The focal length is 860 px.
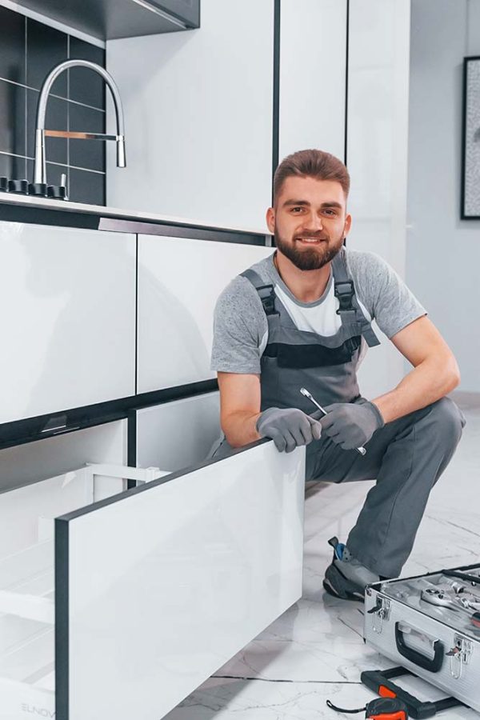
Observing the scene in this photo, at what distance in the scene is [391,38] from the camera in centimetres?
299

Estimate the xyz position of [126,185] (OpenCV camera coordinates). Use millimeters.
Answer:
(-327, -501, 2475)

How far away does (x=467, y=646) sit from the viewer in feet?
4.29

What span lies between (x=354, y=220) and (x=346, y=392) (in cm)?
112

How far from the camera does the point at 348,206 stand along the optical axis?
2881 mm

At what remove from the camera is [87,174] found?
8.02 feet

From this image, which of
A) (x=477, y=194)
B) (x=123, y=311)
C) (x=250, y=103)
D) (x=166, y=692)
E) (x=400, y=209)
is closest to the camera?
(x=166, y=692)

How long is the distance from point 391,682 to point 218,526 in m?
0.45

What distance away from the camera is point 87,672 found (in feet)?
3.10

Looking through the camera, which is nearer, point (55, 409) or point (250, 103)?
point (55, 409)

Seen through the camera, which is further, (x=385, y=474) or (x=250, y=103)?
(x=250, y=103)

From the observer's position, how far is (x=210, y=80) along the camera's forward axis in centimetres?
235

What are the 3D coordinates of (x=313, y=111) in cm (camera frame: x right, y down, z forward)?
(22, -74, 257)

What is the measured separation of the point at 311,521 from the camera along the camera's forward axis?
2383 millimetres

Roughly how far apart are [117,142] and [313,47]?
2.43 feet

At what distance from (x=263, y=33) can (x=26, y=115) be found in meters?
0.66

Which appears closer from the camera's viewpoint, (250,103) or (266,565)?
(266,565)

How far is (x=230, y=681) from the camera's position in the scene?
1.44m

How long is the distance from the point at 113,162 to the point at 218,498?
60.6 inches

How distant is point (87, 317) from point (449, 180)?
138 inches

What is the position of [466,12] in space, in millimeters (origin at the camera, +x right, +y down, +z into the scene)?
(1192, -1834, 4551)

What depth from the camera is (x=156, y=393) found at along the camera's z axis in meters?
1.80

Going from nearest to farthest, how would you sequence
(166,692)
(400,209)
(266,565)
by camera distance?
(166,692)
(266,565)
(400,209)
